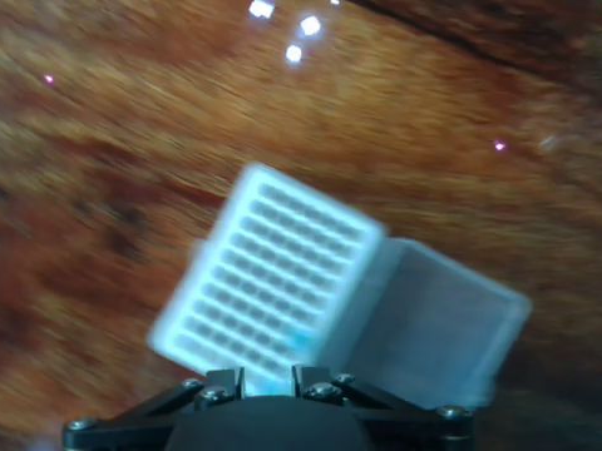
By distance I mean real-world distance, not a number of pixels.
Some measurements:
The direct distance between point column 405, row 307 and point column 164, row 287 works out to 6.1 inches.
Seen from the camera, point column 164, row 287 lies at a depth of 14.4 inches.
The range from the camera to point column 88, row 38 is 14.5 inches.
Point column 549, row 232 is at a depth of 14.8 inches.
